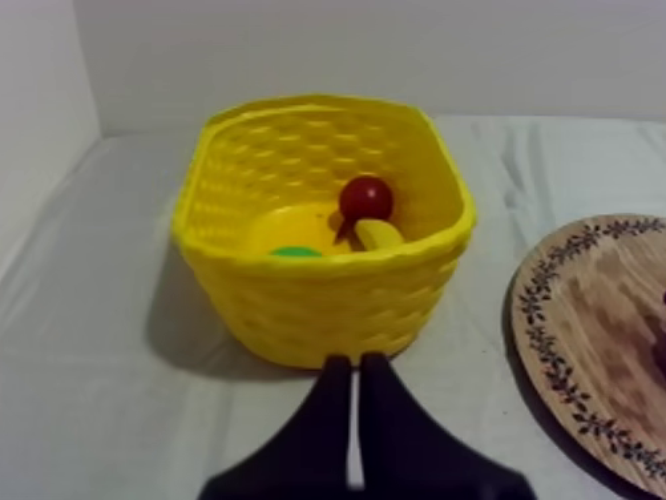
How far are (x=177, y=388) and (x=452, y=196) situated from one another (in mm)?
233

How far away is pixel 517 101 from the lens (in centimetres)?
67.2

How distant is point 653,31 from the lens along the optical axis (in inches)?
23.45

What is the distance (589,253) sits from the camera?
433mm

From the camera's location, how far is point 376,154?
1.557 ft

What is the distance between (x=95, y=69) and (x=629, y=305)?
2.323 feet

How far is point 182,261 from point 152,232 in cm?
6.7

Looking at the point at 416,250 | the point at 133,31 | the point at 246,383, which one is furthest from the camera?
the point at 133,31

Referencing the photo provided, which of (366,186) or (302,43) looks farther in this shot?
(302,43)

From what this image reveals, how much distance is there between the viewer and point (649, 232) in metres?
0.45

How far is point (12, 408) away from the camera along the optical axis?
1.076 feet

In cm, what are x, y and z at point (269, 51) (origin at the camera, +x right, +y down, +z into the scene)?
(-8.4, -26.1, 63.8)

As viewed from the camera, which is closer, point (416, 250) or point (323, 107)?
point (416, 250)

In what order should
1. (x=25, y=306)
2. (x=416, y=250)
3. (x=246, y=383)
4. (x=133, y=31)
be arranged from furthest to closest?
(x=133, y=31), (x=25, y=306), (x=246, y=383), (x=416, y=250)

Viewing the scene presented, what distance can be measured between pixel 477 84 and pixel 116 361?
564 millimetres

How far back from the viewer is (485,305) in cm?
40.0

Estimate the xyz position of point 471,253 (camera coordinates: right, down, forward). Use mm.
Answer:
(124, 3, 452)

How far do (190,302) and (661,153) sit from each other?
61.2cm

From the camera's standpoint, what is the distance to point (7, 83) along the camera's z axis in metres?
0.46

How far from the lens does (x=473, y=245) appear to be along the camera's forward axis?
46.2 centimetres

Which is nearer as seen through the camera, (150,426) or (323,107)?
(150,426)

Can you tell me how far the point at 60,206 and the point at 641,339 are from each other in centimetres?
61.1

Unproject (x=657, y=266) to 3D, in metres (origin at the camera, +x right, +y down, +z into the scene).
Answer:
(0.304, 0.015, 0.414)
